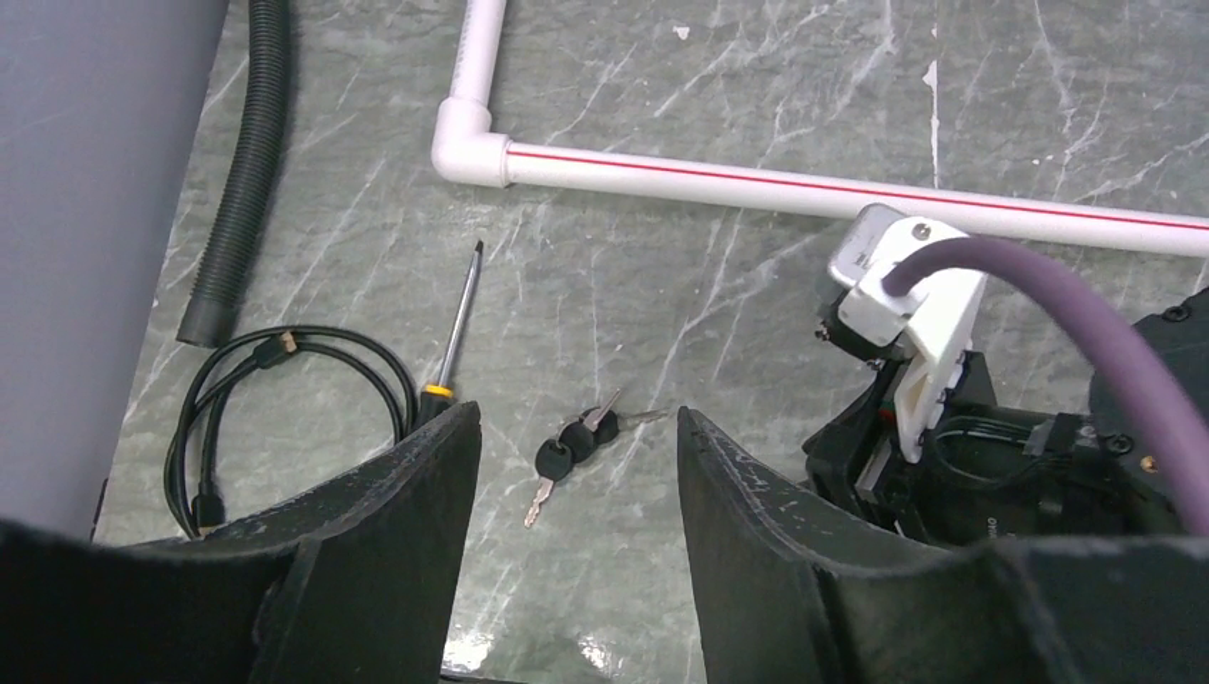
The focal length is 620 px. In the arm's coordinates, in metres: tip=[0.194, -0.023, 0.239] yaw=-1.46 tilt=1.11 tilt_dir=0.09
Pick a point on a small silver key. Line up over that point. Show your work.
Small silver key: at (543, 480)
Spot straight below the gripper: (580, 457)
Offset right in the picture ≈ -0.021 m
Offset up in the picture ≈ -0.015 m
Picture right, in the arm's axes = (cos(yaw), sin(yaw)) = (cos(-1.46), sin(-1.46)) = (0.111, -0.994)
Picture up, in the arm's axes = (-sin(yaw), cos(yaw)) = (0.994, 0.111)
Move = offset right × picture right + offset up × picture up = -0.021 × (0.111, -0.994) + (-0.015) × (0.994, 0.111) = (-0.017, 0.019) m
Goal = tip + move = (0.194, -0.023) + (-0.017, 0.019) = (0.177, -0.004) m
Distance to move = √((-0.017)² + 0.019²) = 0.025 m
Lined up already (within 0.02 m)? 0.025 ≥ 0.02, so no
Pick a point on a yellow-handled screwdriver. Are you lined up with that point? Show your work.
Yellow-handled screwdriver: at (442, 388)
Spot straight below the gripper: (580, 457)
Offset right in the picture ≈ -0.082 m
Offset up in the picture ≈ 0.038 m
Picture right, in the arm's axes = (cos(yaw), sin(yaw)) = (cos(-1.46), sin(-1.46)) = (0.111, -0.994)
Picture up, in the arm's axes = (-sin(yaw), cos(yaw)) = (0.994, 0.111)
Move = offset right × picture right + offset up × picture up = -0.082 × (0.111, -0.994) + 0.038 × (0.994, 0.111) = (0.029, 0.086) m
Goal = tip + move = (0.194, -0.023) + (0.029, 0.086) = (0.223, 0.063) m
Distance to move = √(0.029² + 0.086²) = 0.091 m
Lined up (within 0.02 m)? 0.091 ≥ 0.02, so no
